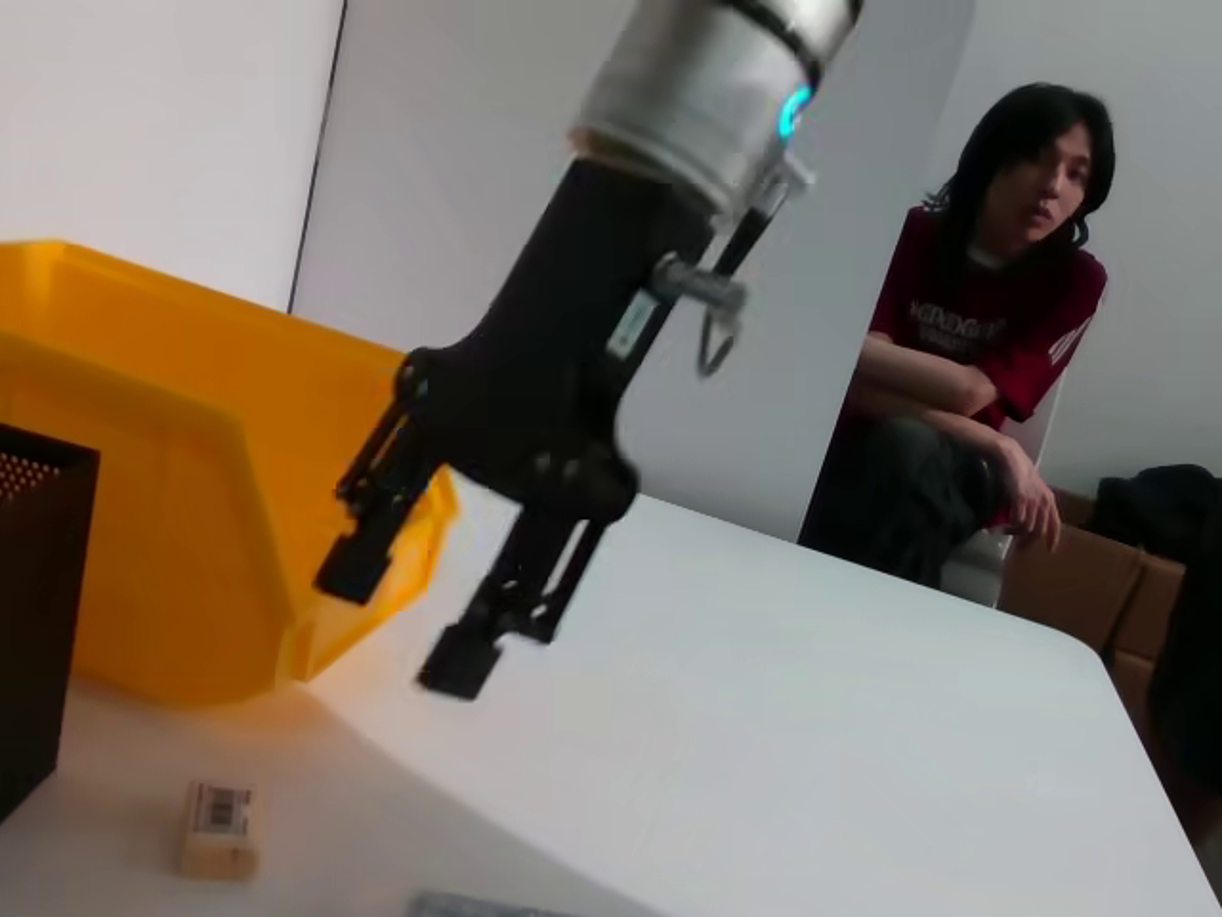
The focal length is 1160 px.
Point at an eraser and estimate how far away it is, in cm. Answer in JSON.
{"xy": [222, 831], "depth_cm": 35.0}
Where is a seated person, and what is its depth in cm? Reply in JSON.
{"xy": [976, 365], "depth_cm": 177.2}
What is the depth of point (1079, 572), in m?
2.56
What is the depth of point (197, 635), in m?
0.41
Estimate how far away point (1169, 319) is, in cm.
275.8
